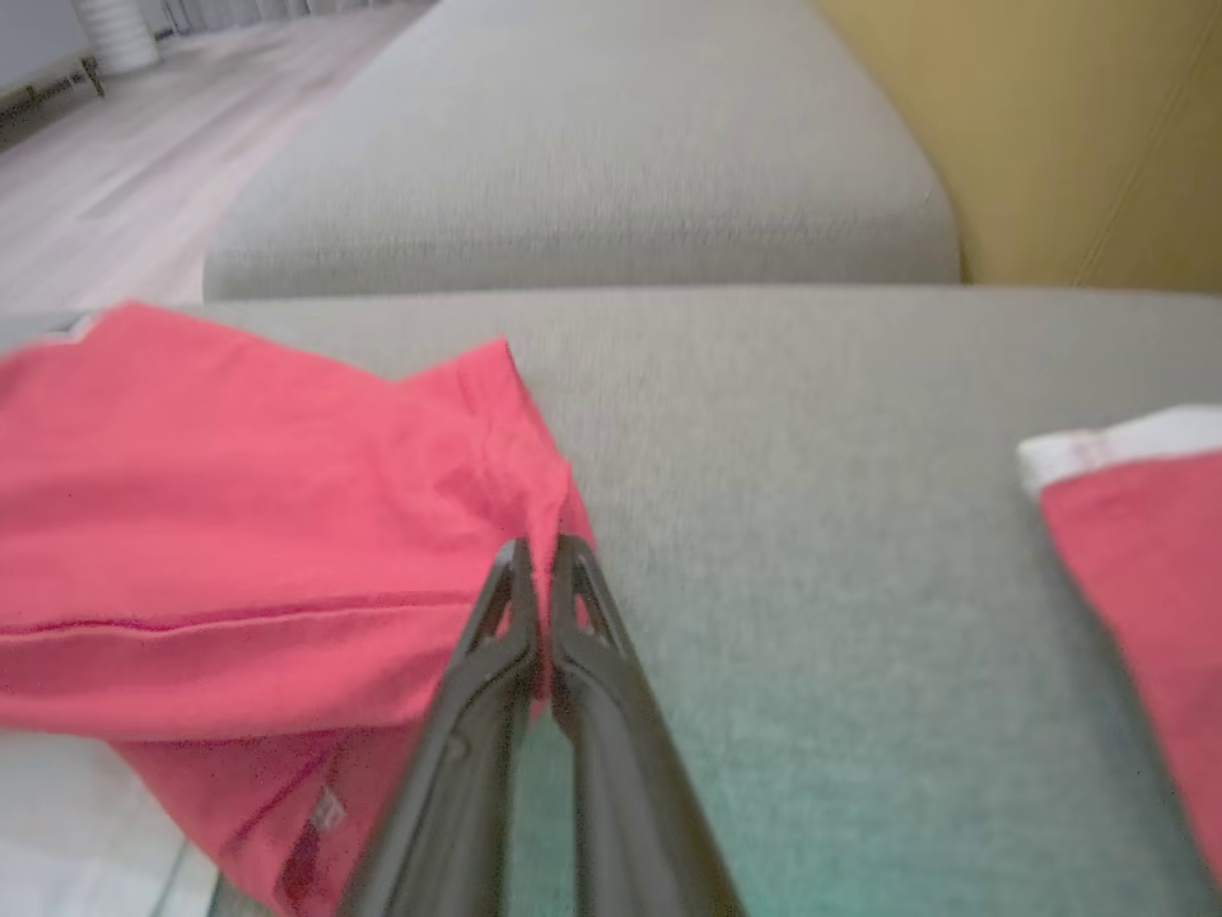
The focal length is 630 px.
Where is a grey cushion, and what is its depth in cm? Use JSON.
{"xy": [572, 142], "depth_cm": 43.8}
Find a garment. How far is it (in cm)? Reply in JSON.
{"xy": [159, 564], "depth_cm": 14.0}
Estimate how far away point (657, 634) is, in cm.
14.7
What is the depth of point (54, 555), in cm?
14.6
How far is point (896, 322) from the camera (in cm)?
24.0
